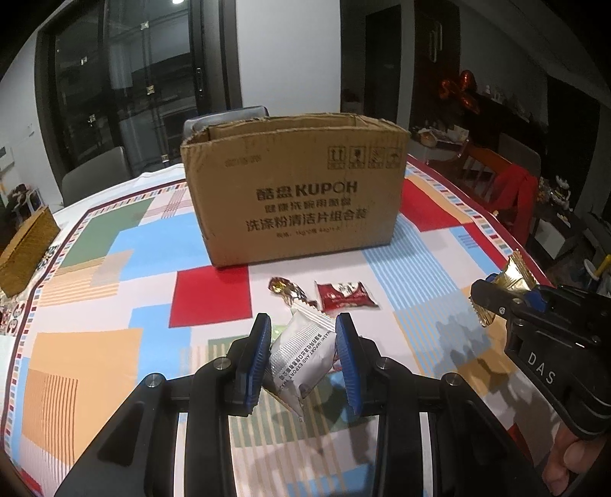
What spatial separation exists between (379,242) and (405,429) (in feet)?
0.854

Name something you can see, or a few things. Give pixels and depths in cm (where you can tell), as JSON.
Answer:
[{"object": "white snack packet", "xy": [302, 357], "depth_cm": 9.8}, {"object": "woven basket", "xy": [24, 253]}, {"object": "open brown cardboard box", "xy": [294, 190], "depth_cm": 21.9}]

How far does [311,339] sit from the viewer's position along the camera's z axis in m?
0.104

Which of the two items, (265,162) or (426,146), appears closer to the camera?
(265,162)

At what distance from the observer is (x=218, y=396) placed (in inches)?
2.27

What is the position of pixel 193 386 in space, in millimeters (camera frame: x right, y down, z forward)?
(-34, 39, 60)

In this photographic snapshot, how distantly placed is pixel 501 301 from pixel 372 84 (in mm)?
3519

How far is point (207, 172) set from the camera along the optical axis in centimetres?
19.0

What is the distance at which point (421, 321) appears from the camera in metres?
0.213

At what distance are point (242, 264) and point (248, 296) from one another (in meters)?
0.051

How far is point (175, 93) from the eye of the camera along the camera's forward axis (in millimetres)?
1002

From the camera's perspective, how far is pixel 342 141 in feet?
0.633

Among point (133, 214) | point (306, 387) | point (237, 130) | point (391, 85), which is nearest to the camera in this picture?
point (306, 387)

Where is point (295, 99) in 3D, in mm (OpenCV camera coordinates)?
(-40, -923, 1127)

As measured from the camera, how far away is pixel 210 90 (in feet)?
3.429

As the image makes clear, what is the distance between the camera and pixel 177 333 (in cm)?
20.9

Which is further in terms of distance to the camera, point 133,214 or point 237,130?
point 133,214

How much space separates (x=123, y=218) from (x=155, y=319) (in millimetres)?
319
